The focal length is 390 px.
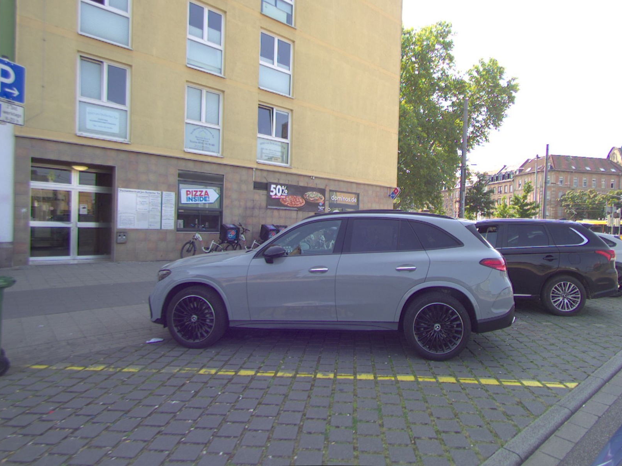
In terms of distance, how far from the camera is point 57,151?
424 inches

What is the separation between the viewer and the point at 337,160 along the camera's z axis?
1716 cm

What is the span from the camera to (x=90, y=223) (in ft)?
40.7

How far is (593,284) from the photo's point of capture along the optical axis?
255 inches

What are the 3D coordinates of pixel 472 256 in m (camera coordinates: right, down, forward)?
(1.82, 0.26, 4.28)

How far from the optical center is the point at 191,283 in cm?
506

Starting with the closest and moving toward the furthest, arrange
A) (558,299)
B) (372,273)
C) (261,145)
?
(372,273) < (558,299) < (261,145)

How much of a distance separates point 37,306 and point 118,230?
555 cm

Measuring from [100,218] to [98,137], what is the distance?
4520 mm

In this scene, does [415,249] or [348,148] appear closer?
[415,249]

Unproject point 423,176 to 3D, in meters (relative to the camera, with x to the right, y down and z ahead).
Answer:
(8.30, -3.99, 27.91)

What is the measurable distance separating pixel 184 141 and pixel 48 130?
365 centimetres

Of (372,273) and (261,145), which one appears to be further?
(261,145)

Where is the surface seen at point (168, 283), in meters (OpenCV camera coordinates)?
(-1.72, 0.59, 4.77)

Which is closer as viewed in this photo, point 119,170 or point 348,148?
point 119,170

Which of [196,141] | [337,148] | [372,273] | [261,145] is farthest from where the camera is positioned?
[337,148]

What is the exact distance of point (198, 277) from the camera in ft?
15.4

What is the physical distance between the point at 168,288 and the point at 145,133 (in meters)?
8.81

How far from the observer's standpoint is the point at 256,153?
14.6m

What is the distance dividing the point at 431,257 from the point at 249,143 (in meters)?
11.2

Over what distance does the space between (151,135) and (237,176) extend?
3.17 metres

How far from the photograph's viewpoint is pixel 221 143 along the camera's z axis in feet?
45.2

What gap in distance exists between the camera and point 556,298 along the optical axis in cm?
656
